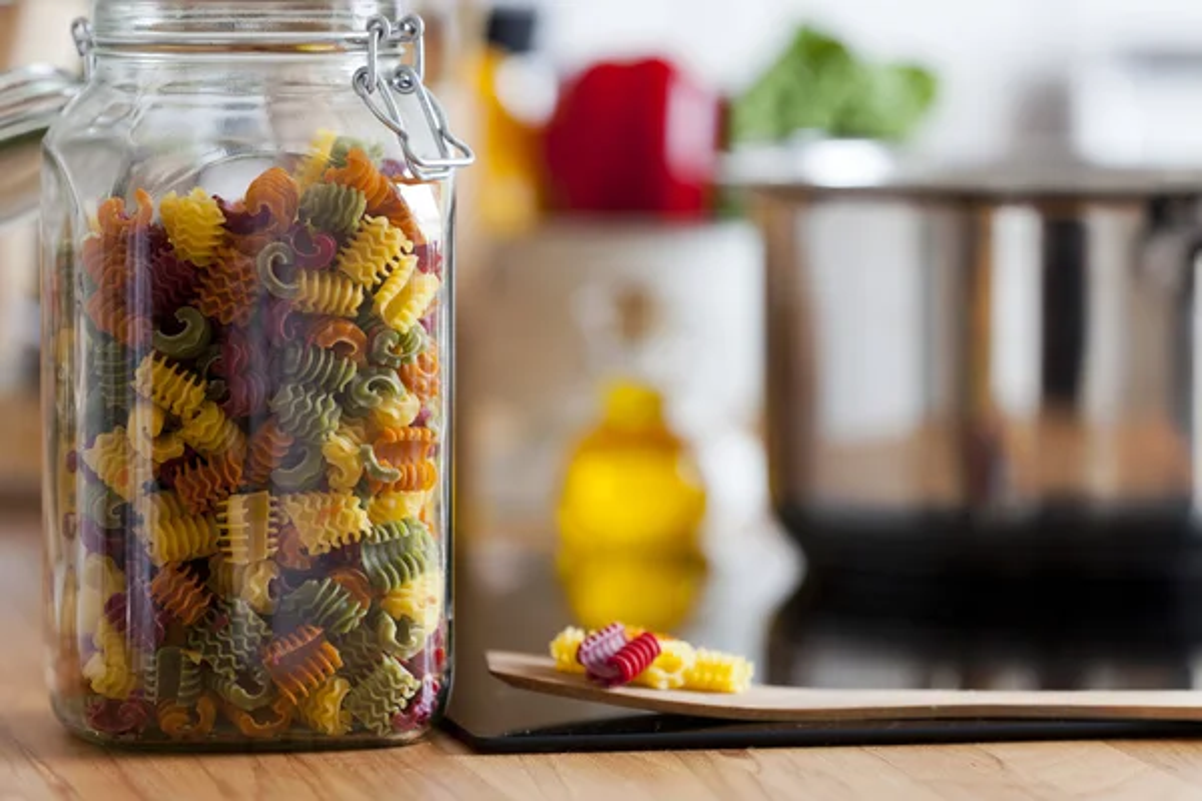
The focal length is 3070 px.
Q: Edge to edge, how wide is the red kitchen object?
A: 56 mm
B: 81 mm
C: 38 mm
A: B
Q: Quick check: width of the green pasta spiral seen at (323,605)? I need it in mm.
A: 15 mm.
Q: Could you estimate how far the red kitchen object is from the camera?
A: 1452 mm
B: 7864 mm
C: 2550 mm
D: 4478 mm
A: A
